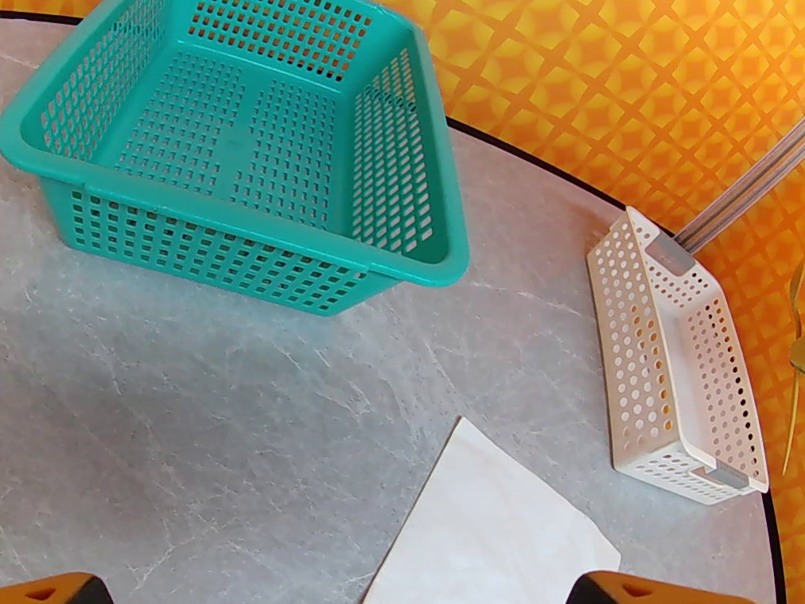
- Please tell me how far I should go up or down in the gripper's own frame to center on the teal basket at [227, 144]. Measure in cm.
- 3.6 cm up
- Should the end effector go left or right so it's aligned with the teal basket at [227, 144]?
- left
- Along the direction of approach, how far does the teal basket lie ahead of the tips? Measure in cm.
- about 37.5 cm
